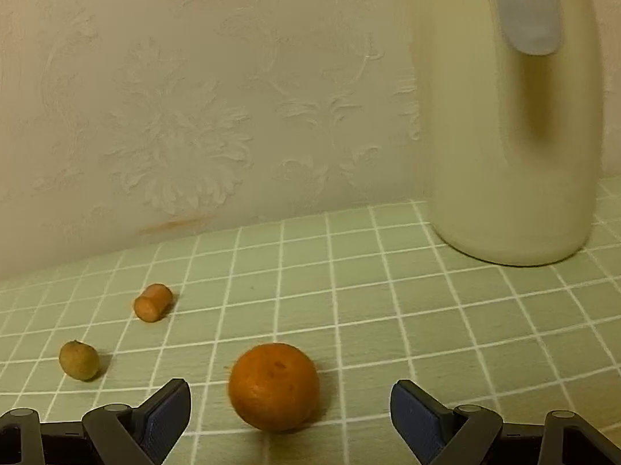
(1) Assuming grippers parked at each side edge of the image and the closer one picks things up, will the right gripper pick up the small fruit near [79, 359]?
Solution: No.
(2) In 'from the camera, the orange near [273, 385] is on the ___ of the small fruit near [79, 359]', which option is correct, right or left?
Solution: Right.
